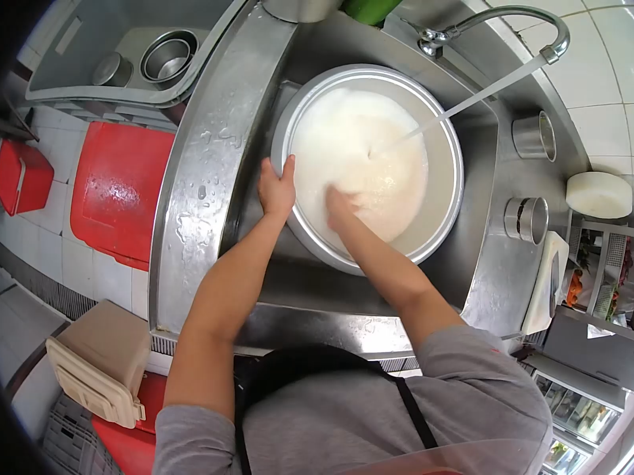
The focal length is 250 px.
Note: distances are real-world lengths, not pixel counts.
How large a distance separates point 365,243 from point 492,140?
436 millimetres

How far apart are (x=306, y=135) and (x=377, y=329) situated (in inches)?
15.37

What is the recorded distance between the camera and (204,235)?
308mm

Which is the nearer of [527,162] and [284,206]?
[284,206]

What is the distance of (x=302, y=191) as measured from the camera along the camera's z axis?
46.8 centimetres

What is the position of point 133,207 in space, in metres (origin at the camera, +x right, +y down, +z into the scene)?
(-0.500, -0.078, 0.518)

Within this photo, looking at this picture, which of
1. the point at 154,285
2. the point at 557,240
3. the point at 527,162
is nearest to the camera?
the point at 154,285

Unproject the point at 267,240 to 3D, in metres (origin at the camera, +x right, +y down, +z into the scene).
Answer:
(-0.072, 0.005, 0.353)

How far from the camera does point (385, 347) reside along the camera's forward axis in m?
0.416

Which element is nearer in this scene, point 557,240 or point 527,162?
point 527,162

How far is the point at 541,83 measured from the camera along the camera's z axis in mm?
287

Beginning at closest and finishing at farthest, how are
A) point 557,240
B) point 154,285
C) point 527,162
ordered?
point 154,285 → point 527,162 → point 557,240

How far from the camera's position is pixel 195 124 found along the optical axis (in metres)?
0.282

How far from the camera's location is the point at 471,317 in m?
0.485

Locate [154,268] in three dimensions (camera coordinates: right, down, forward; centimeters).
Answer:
(-23.3, 4.4, 28.8)

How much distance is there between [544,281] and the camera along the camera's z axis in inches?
23.05

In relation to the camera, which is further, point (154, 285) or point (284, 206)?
point (284, 206)

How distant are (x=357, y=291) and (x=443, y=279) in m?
0.286

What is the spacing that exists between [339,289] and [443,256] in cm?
33.1

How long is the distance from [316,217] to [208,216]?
8.99 inches

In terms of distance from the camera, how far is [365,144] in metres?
0.541

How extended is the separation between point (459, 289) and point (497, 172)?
29.9 centimetres

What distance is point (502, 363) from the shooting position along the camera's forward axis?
0.150m
